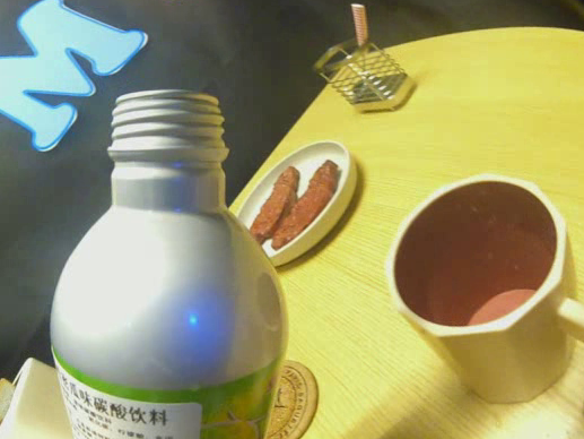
How far does the surface at (9, 247) lie from the point of view of this shot? Measure in cm. Tell me briefly.
=> Estimated at 50.5cm.
How far is the surface at (168, 302) from me, looking through this camera? Measure in cm. Tell me briefly.
=> The surface at (168, 302) sits about 6.9cm away.
Compared with the surface at (251, 327), is the surface at (439, 192) closer to the camera? Answer yes or no.
=> no
Depth estimate for the surface at (238, 114), please. Measure in cm. Tell me briefly.
=> Roughly 69.5cm.
Is the distance from the camera to the surface at (22, 230) smaller than the distance from the camera to the surface at (439, 428)? Answer yes or no.
=> no
Now find how far the surface at (251, 327) is from the surface at (238, 114). Measure in cm. Tell me briefly.
=> Estimated: 67.5cm.
What is the distance between the surface at (9, 247) and the surface at (439, 428), measured point to point? Measure in cm. Tell me briefly.
=> About 67.4cm, straight-line.
Tell me how far it is between the surface at (439, 192) and the surface at (168, 302). Measure in cm. Tell me briefly.
=> Estimated: 15.1cm.
